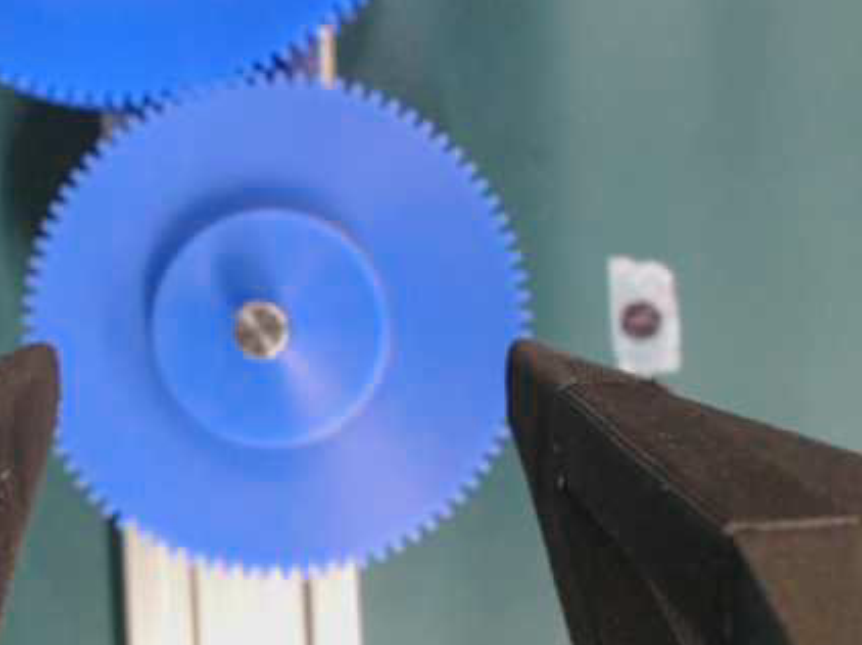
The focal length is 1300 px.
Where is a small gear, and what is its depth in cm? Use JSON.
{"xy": [280, 288], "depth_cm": 30.3}
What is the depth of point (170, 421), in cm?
31.5
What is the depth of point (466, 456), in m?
0.311
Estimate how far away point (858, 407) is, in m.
0.358
